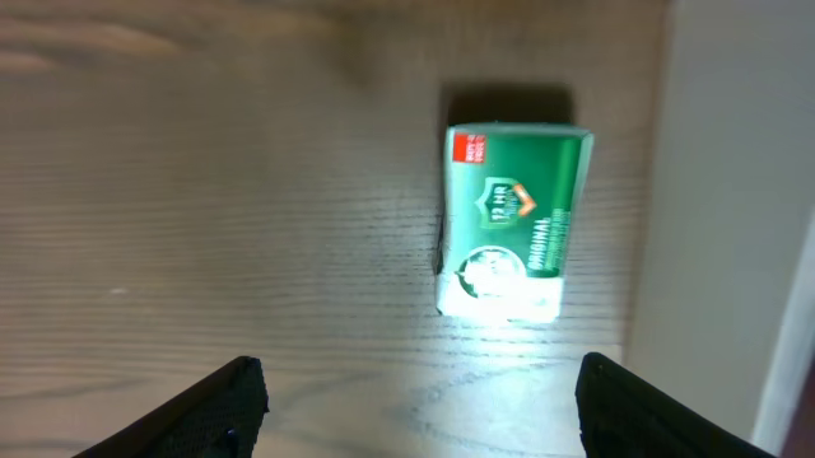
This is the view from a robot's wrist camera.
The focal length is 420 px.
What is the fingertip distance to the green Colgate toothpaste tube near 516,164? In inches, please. About 3.9 in
